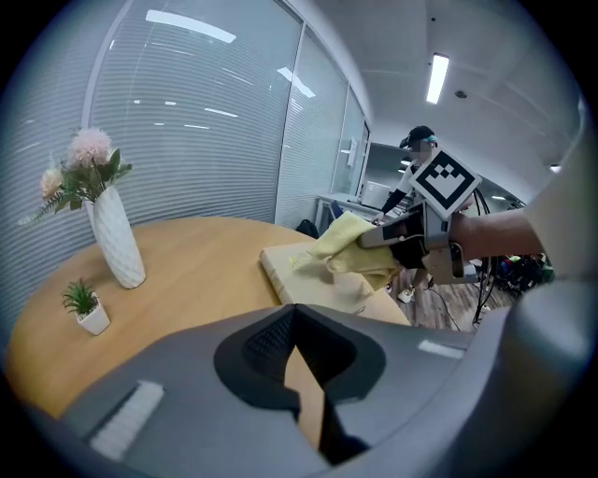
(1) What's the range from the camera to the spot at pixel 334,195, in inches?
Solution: About 76.0 in
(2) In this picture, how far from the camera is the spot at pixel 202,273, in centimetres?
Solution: About 27.9 cm
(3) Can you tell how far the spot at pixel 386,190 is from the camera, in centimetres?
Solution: About 130.8 cm
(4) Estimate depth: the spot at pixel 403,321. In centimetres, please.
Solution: About 22.4 cm
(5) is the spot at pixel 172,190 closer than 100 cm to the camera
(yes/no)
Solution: Yes
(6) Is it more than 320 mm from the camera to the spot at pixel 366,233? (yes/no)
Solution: No
